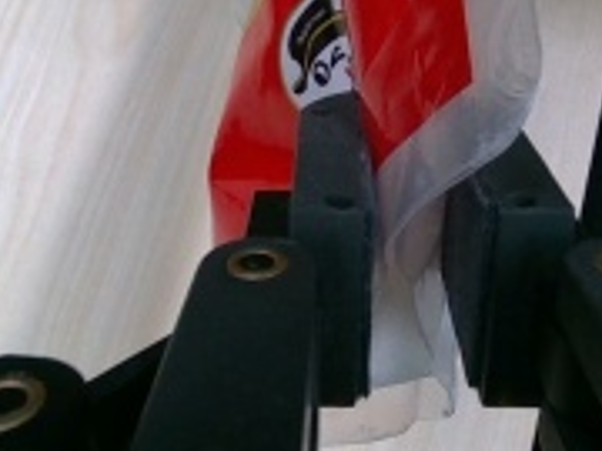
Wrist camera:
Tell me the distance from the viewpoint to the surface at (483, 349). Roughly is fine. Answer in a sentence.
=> The distance from the camera to the surface at (483, 349) is 9 cm.
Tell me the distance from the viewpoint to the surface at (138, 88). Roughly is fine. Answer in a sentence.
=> The distance from the camera to the surface at (138, 88) is 35 cm.
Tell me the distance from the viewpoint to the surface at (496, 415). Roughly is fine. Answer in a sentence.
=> The distance from the camera to the surface at (496, 415) is 34 cm.
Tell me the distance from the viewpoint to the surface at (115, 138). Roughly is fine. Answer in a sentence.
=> The distance from the camera to the surface at (115, 138) is 35 cm.
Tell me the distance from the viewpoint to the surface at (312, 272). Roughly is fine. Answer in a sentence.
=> The distance from the camera to the surface at (312, 272) is 8 cm.
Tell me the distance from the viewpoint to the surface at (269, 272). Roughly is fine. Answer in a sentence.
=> The distance from the camera to the surface at (269, 272) is 8 cm.
